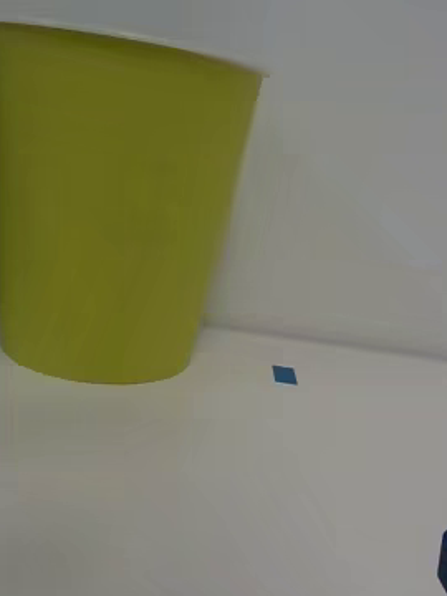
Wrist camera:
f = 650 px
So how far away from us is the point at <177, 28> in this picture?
55.9 centimeters

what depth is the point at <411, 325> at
65.8 centimeters

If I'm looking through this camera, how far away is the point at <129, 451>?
38.1 centimeters

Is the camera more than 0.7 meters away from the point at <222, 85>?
no

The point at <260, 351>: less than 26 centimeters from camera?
no

